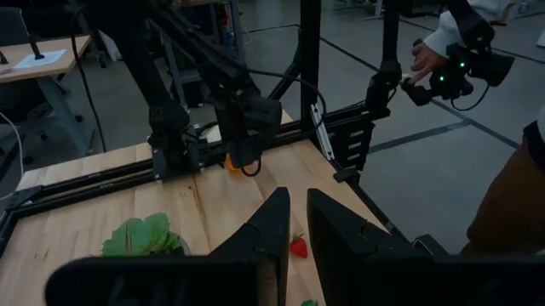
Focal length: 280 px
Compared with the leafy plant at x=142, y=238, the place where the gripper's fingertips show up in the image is higher.
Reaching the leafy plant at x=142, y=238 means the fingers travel 0.189 m left, 0.176 m down and 0.213 m forward.
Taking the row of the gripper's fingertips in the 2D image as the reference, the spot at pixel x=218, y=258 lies below it.
